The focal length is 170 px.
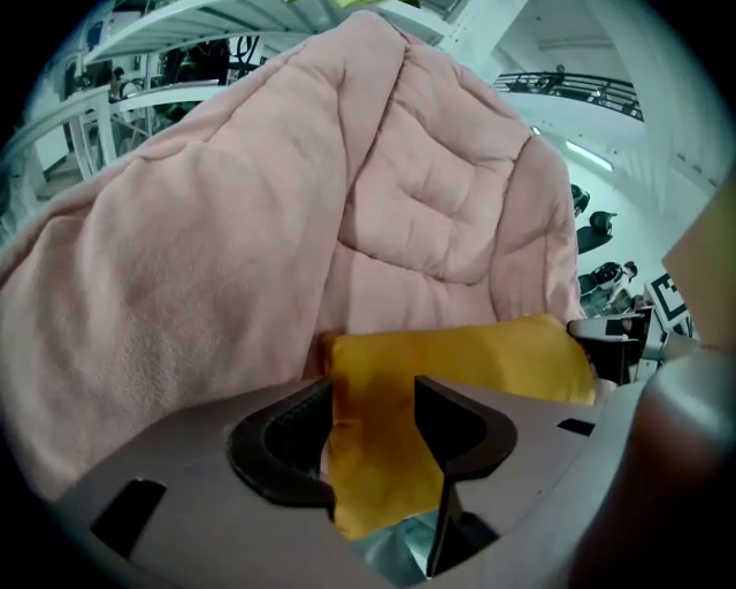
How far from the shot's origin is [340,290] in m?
0.218

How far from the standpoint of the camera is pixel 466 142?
0.271 meters

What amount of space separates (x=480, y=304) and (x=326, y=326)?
1.078 ft

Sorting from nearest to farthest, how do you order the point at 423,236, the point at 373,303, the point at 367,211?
the point at 373,303 → the point at 367,211 → the point at 423,236

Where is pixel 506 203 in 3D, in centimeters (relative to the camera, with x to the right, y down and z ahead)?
(32.4, -21.8, 33.0)

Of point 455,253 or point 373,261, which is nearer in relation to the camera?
point 373,261

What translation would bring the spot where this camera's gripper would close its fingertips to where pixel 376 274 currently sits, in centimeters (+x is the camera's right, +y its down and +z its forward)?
(0.0, -8.4, 17.0)

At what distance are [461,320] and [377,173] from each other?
12.39 inches

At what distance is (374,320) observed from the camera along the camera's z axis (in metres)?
0.232

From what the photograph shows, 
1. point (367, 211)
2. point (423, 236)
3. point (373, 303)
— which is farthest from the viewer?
point (423, 236)

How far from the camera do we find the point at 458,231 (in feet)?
1.128

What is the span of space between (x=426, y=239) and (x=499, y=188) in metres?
0.243

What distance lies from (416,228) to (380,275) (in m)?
0.124

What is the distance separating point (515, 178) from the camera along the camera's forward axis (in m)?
0.309

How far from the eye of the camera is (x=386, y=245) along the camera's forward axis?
30.6 cm

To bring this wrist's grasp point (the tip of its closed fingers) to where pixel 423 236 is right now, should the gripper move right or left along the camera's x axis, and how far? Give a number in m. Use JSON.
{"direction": "right", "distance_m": 0.094}

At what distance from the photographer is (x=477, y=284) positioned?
376 mm

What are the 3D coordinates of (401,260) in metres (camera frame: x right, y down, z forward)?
(0.058, -0.063, 0.330)

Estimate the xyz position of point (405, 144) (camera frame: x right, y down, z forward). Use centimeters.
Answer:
(6.2, -27.5, 26.1)

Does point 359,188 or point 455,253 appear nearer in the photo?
point 359,188

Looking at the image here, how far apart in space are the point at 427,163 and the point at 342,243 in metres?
0.231

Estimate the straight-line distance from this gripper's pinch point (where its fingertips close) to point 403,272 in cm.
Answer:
24.6

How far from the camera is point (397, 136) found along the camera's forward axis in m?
0.252

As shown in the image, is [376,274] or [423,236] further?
[423,236]

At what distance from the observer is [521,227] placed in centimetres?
31.0

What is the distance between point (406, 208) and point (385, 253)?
0.312ft
